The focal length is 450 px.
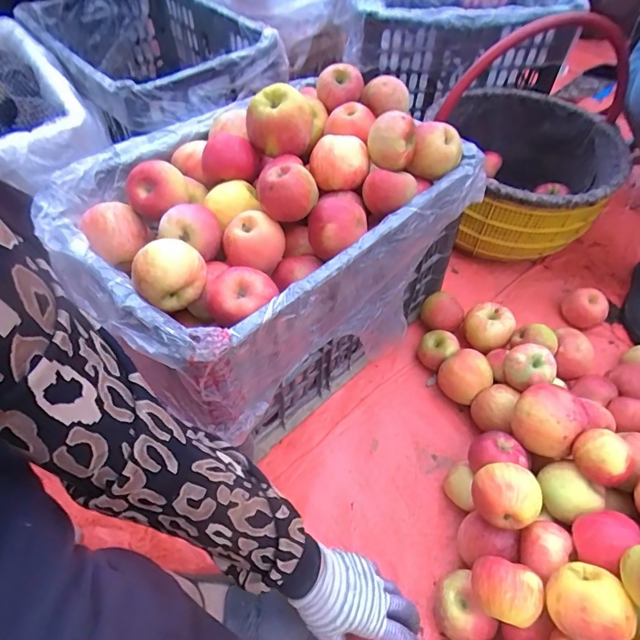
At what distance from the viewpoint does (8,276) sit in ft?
0.702

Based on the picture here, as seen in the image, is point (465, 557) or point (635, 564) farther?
point (465, 557)

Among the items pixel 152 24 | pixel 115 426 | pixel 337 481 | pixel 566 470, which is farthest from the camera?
pixel 152 24

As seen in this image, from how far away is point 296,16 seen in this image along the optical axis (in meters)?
1.174

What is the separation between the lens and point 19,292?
0.220m

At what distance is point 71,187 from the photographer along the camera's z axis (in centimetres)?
57.9

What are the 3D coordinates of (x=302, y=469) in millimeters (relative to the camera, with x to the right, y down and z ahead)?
(-24, 213, 639)

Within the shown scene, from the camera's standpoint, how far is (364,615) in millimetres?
453

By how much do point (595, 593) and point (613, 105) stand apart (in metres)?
1.156

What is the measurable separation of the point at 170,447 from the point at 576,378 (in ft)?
2.082

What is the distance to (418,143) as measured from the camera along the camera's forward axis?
1.917 ft

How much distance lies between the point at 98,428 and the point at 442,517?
48.9 cm

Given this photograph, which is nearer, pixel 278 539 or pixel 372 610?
pixel 278 539

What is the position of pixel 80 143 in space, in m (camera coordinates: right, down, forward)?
(-0.394, -0.290, 0.735)

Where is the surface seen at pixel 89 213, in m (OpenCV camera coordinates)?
(-0.279, -0.129, 0.542)

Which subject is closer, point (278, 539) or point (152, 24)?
point (278, 539)

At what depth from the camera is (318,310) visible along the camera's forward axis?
1.688 feet

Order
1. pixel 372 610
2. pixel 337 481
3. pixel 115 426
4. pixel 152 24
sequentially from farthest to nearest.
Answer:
pixel 152 24 > pixel 337 481 > pixel 372 610 > pixel 115 426

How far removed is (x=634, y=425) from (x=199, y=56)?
1207 mm

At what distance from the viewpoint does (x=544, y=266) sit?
0.906 m

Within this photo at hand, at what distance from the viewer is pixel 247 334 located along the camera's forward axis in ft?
1.408

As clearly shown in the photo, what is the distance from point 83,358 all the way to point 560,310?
2.589 ft

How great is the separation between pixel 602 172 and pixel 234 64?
2.464 feet
